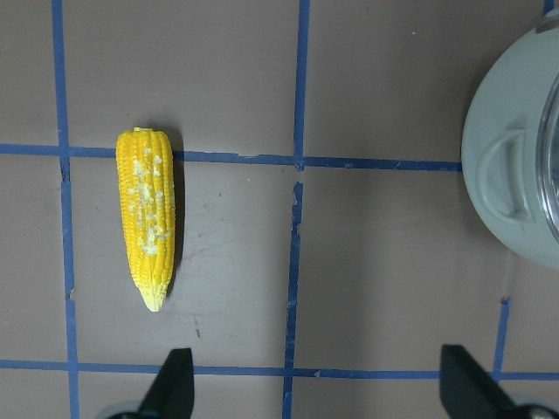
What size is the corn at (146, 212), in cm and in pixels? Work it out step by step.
Physical span ≈ 18.2 cm
Edge pixels: (142, 129), (152, 311)
Apparent span = √((152 − 142)² + (311 − 129)²) = 182 px
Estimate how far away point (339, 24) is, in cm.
39.8
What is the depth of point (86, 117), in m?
0.41
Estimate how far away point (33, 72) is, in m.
0.40
